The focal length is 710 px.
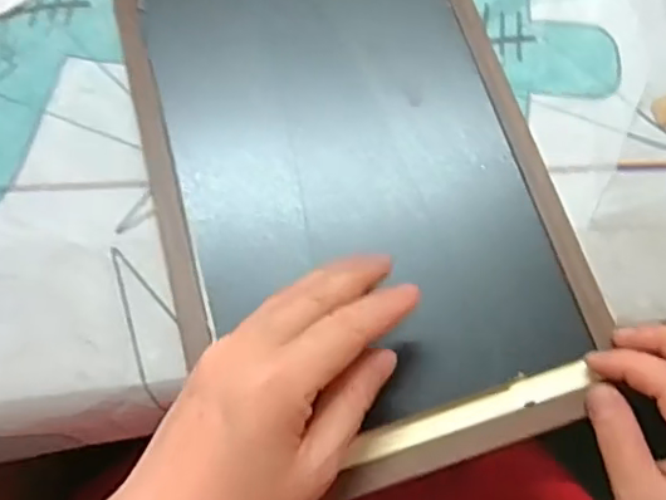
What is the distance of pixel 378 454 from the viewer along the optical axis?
0.328m

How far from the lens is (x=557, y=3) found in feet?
1.494

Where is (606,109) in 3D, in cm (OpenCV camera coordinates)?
(17.0, -8.7, 42.3)

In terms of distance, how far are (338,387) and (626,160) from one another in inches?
9.37

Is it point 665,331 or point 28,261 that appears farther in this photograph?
point 28,261

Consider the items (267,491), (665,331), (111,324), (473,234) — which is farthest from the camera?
(111,324)

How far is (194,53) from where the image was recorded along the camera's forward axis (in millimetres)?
404

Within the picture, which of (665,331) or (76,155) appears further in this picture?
(76,155)

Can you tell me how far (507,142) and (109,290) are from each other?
9.09 inches

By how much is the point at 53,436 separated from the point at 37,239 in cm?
10.8

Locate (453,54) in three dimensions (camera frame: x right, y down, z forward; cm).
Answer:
(6.8, -11.1, 39.5)

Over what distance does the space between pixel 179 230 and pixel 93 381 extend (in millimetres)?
96

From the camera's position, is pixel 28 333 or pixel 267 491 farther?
pixel 28 333

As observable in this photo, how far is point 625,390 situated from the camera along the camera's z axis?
317 mm

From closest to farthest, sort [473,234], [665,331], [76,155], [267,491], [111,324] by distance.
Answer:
[267,491], [665,331], [473,234], [111,324], [76,155]

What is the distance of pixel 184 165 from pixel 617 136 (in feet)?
0.834

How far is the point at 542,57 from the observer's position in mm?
440

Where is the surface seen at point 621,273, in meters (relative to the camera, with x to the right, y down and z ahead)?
(0.163, 0.013, 0.389)

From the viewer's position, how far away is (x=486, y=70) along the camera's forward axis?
1.276 ft

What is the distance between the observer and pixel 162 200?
37.7 centimetres

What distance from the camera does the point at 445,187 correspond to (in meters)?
0.369

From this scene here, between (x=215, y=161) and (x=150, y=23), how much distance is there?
0.317ft

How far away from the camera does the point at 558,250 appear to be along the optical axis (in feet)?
1.148
